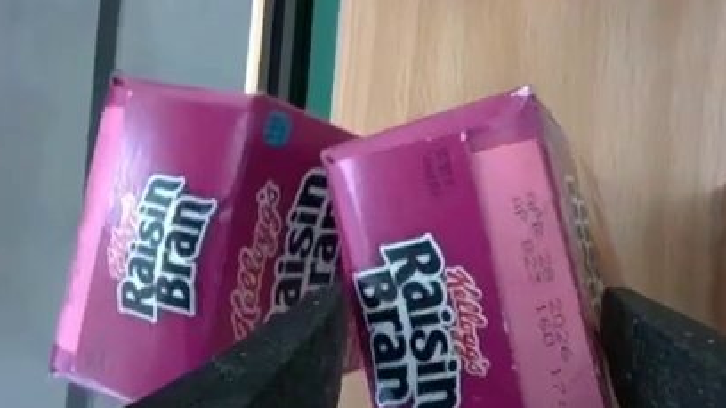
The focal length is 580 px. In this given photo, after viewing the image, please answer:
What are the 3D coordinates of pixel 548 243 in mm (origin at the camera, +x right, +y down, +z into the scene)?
(30, 6, 90)

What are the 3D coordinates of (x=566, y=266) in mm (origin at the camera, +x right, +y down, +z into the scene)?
(33, 10, 89)

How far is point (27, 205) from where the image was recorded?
166.9 cm

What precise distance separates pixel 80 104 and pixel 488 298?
1720mm

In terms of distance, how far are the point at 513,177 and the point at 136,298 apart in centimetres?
8.1

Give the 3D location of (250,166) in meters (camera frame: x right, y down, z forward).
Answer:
(-0.023, -0.008, 0.121)

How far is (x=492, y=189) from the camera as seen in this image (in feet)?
0.304

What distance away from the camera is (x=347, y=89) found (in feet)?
0.809

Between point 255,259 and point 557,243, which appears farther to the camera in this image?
point 255,259

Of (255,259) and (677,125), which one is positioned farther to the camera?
(677,125)

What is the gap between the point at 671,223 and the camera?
0.617 ft

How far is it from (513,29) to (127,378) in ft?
0.577

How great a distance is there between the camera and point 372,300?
0.100 m

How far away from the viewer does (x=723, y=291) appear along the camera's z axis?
18.0cm

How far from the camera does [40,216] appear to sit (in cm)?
164.2

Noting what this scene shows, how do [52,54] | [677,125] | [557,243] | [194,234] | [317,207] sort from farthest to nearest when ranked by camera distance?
1. [52,54]
2. [677,125]
3. [317,207]
4. [194,234]
5. [557,243]

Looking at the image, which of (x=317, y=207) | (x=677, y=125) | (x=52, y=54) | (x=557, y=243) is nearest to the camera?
(x=557, y=243)

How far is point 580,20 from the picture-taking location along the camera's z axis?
207mm

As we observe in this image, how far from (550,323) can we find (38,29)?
1.939m

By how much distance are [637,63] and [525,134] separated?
13.3cm

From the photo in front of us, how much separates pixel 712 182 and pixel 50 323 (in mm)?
1715

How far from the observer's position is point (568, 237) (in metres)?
0.091

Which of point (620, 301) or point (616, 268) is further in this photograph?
point (616, 268)
